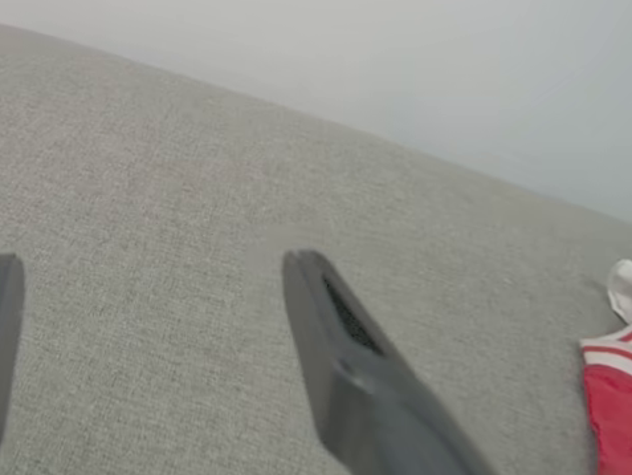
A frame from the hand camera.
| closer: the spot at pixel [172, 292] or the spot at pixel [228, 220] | The spot at pixel [172, 292]. |
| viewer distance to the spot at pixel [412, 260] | 0.353 meters. |
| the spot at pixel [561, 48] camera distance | 0.616 meters. |
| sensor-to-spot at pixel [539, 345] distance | 0.333 meters. |
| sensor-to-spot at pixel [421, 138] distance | 0.658 meters. |
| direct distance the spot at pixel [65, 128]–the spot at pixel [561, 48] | 0.451 meters. |
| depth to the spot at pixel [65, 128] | 0.352 meters. |
